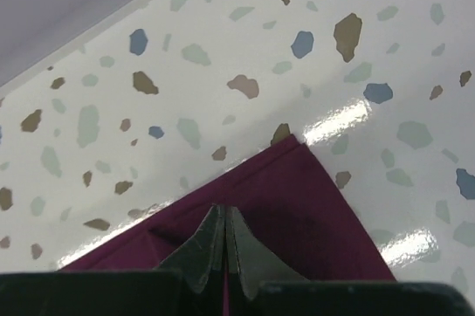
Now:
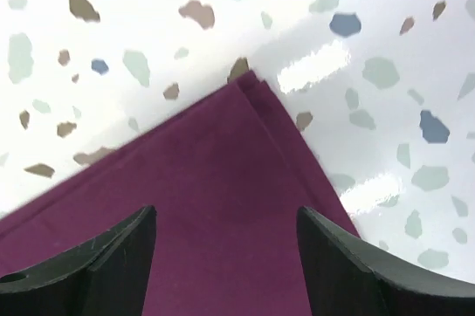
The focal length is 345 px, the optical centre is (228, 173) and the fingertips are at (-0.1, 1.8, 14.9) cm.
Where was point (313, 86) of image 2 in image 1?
[351, 148]
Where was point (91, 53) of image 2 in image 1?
[149, 121]
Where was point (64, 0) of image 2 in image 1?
[129, 78]
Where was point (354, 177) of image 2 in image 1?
[394, 233]
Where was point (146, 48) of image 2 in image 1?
[197, 116]
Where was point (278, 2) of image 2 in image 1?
[315, 75]
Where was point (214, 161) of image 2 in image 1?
[259, 217]
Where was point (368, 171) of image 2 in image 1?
[407, 227]
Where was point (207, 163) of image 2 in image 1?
[252, 219]
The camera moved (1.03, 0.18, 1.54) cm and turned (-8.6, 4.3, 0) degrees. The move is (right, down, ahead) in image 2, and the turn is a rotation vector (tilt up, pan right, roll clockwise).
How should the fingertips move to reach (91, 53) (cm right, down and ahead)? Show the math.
Same point in image 1: (149, 121)
Lens distortion: small
Corrected for the turn = (149, 121) rotated by (8.6, -4.3, 0) degrees = (118, 65)
Disparity in x = 118 - 91 = 27 px
Pixels from centre = 118 - 228 = -110 px
Depth = (focal length * move right - pixels from centre * move ahead) / disparity = (345 * 1.03 - (-110) * 1.54) / 27 = (355.35 - (-169.4)) / 27 = 524.75 / 27 = 19.4 cm
Right of the camera = (x - centre x) * depth / focal length = (91 - 228) * 19.4 / 345 = -7.7 cm
Down from the camera = (y - centre y) * depth / focal length = (53 - 173) * 19.4 / 345 = -6.7 cm
Offset = (right, down, depth) - fingertips = (-7.7, -6.7, 19.4) - (-0.1, 1.8, 14.9) = (-7.6, -8.5, 4.5) cm
Is that point where the fingertips would close? no
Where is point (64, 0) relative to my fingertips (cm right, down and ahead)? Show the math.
Same point in image 1: (129, 78)
Lens distortion: small
Corrected for the turn = (129, 78) rotated by (8.6, -4.3, 0) degrees = (94, 16)
Disparity in x = 94 - 64 = 30 px
Pixels from centre = 94 - 228 = -134 px
Depth = (focal length * move right - pixels from centre * move ahead) / disparity = (345 * 1.03 - (-134) * 1.54) / 30 = (355.35 - (-206.36)) / 30 = 561.71 / 30 = 18.7 cm
Right of the camera ~ -9.1 cm
Down from the camera ~ -9.6 cm
Offset = (right, down, depth) - fingertips = (-9.1, -9.6, 18.7) - (-0.1, 1.8, 14.9) = (-9.0, -11.4, 3.8) cm
Is that point where the fingertips would close? no
